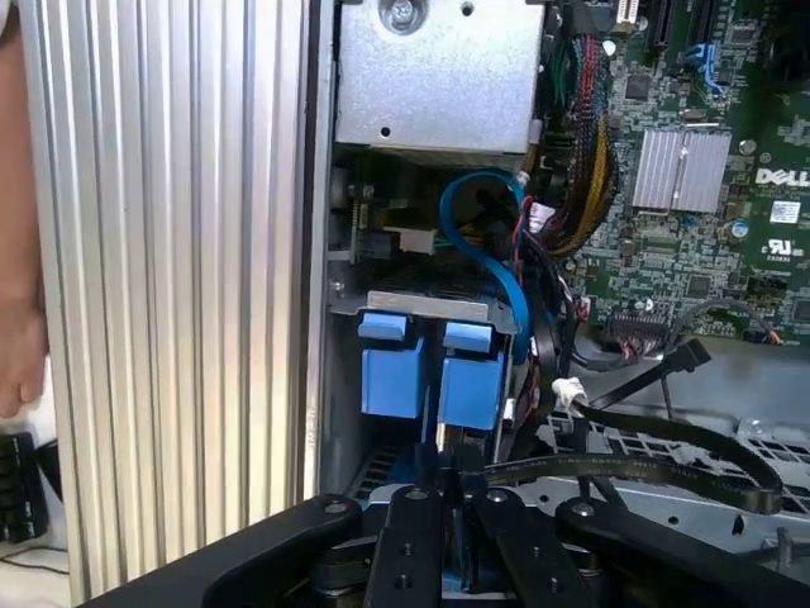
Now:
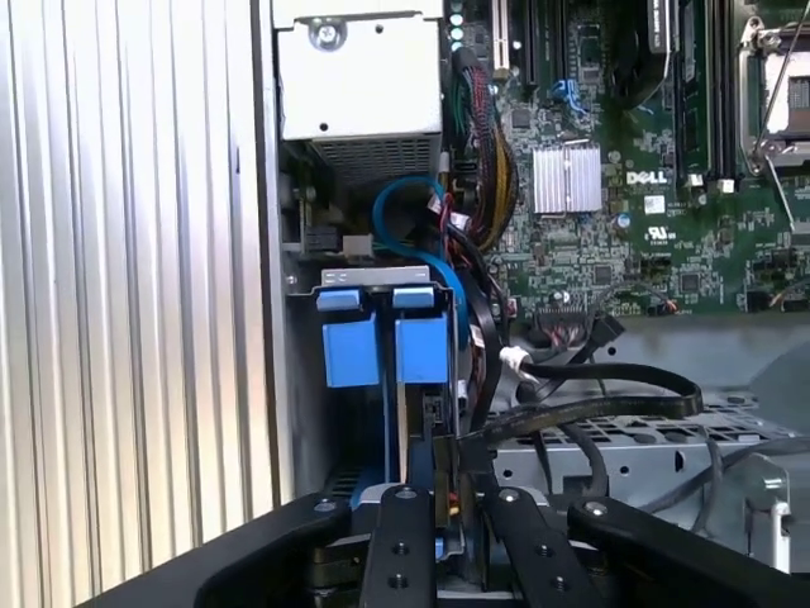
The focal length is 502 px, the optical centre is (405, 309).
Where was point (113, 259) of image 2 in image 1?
[178, 194]
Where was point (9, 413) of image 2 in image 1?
[85, 329]
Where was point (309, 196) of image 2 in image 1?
[366, 196]
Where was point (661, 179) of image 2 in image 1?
[802, 181]
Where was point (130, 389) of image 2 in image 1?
[190, 325]
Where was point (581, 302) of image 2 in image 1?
[666, 313]
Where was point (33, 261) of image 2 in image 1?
[105, 187]
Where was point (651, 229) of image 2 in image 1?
[772, 242]
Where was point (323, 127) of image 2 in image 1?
[385, 131]
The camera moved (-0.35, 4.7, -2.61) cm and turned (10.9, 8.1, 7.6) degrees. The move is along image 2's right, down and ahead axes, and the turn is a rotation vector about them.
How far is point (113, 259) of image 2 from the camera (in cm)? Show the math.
In image 1: (178, 194)
Lens distortion: small
Corrected for the turn = (178, 194) rotated by (-10.9, -8.1, -7.6) degrees = (84, 324)
Disparity in y = 324 - 259 = 65 px
Pixels from centre = 324 - 309 = 15 px
Depth = (focal length · move down - pixels from centre · move ahead) / disparity = (502 · 4.7 - 15 · (-2.61)) / 65 = (2359.4 - (-39.15)) / 65 = 2398.55 / 65 = 36.9 cm
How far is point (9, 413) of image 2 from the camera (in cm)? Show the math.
In image 1: (85, 329)
Lens distortion: small
Corrected for the turn = (85, 329) rotated by (-10.9, -8.1, -7.6) degrees = (-27, 489)
Disparity in y = 489 - 413 = 76 px
Pixels from centre = 489 - 309 = 180 px
Depth = (focal length · move down - pixels from centre · move ahead) / disparity = (502 · 4.7 - 180 · (-2.61)) / 76 = (2359.4 - (-469.8)) / 76 = 2829.2 / 76 = 37.2 cm
